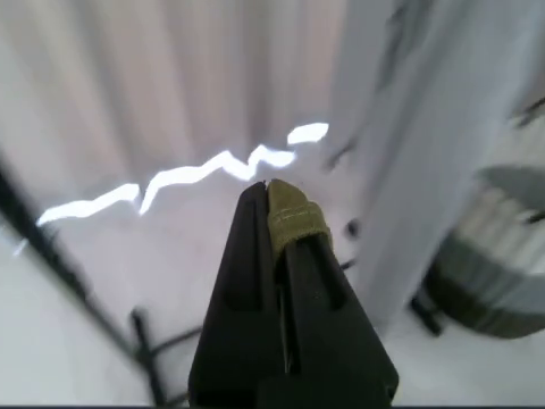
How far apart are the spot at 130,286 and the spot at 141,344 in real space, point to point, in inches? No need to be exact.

8

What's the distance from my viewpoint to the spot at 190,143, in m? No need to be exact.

1.30

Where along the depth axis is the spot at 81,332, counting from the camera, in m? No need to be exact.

0.98

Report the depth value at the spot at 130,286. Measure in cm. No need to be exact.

107

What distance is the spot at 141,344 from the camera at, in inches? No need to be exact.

37

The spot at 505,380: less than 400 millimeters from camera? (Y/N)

N

